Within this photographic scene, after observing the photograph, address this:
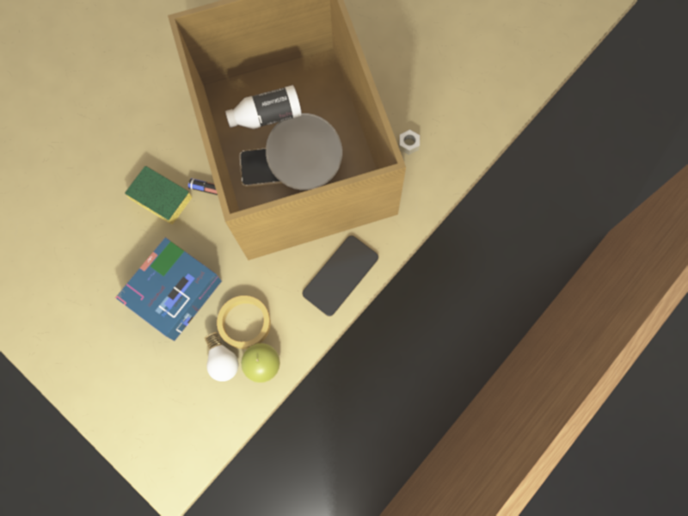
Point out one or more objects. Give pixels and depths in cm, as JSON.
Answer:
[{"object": "box", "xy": [168, 289], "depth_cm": 114.9}, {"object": "bowl", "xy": [304, 151], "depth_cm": 125.3}]

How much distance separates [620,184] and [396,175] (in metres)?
1.494

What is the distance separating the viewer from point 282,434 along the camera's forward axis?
2.039 m

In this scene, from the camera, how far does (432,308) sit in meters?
2.142

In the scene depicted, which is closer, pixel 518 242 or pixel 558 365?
pixel 558 365

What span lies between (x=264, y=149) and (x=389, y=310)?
3.285 feet

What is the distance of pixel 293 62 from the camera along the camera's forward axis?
4.385 feet

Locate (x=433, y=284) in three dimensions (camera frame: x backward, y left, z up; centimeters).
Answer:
(-216.5, -29.9, -8.8)

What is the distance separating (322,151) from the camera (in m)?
1.258

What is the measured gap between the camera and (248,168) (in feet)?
4.142

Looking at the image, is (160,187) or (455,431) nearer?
(160,187)

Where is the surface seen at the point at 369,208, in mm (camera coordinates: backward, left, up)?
(-1158, -46, 89)

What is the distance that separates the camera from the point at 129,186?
1237mm

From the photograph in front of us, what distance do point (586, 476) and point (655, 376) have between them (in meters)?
0.394

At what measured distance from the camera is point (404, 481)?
6.534 ft

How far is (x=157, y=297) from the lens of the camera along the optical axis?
3.757ft

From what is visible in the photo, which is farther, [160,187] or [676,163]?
[676,163]

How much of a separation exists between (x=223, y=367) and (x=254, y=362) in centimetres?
5.6
